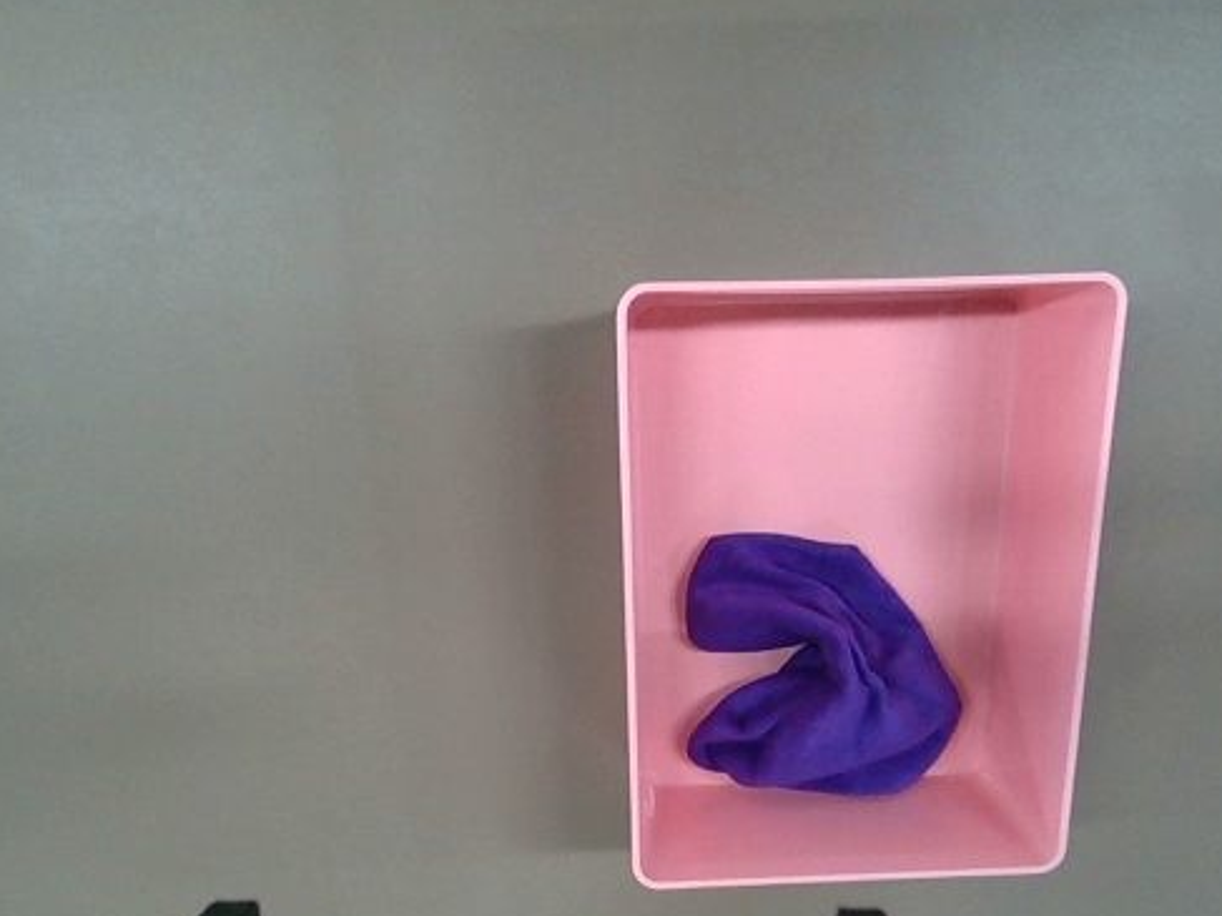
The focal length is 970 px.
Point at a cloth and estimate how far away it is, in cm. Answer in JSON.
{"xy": [819, 701], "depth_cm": 55.6}
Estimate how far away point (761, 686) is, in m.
0.583
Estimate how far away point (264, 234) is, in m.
0.530
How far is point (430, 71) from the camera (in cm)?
50.9
